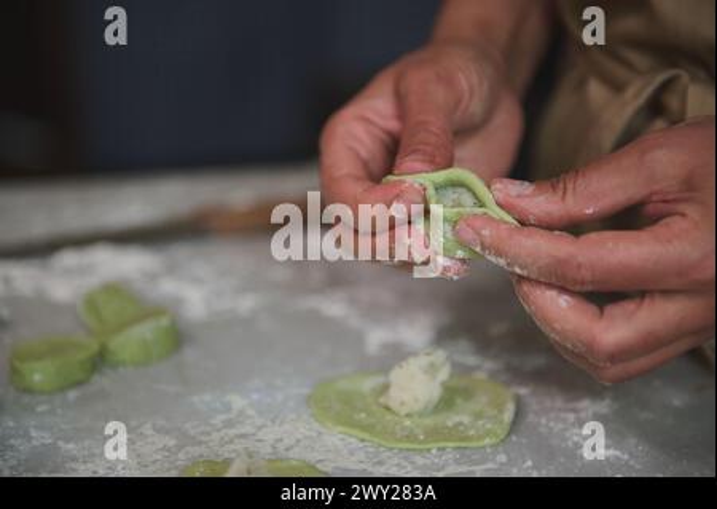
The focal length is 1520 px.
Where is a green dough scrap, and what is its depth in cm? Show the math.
Position in the image: (432, 430)
Edges: (309, 406), (512, 417)
Size in pixels = sqrt((512 - 309)^2 + (417 - 406)^2) = 203 px
Actual size: about 8.7 cm
Distance from the camera = focal length * actual size / size in pixels = 1520 * 8.7 / 203 = 65.1 cm
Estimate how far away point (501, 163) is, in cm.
74.8
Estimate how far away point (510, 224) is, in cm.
59.0
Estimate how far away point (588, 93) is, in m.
0.747
